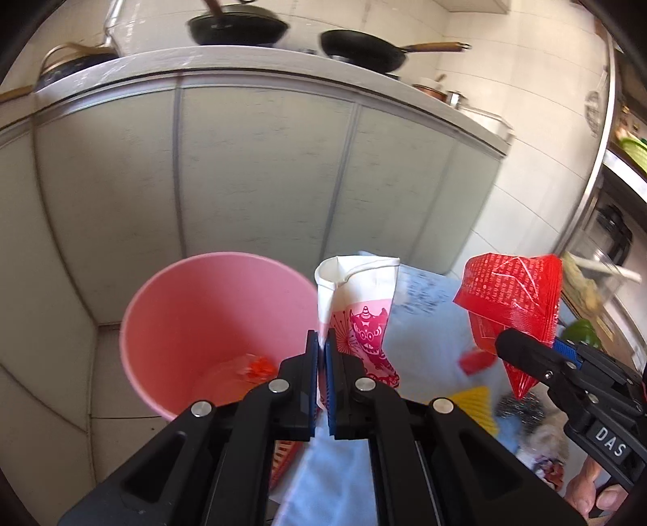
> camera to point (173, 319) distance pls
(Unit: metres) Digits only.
0.274
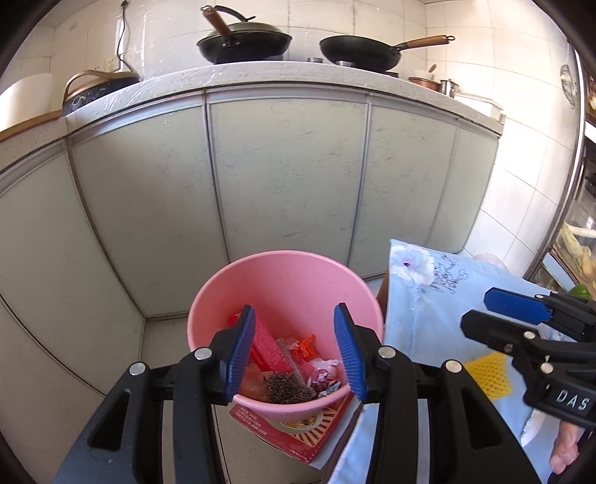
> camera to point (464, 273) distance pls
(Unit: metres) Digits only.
0.298
